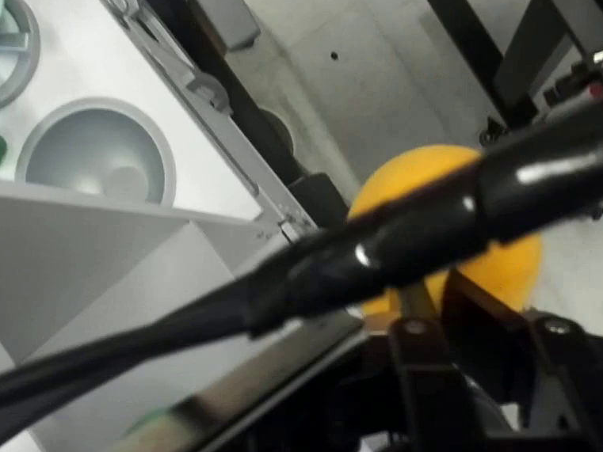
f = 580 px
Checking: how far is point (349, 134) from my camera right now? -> That's 1430 mm.
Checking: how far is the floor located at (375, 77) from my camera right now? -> That's 1422 mm.
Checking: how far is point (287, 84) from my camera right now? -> That's 1465 mm.
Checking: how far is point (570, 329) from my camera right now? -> That's 124 mm.
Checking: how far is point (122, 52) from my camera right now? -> That's 561 mm.
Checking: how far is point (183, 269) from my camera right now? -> That's 378 mm.
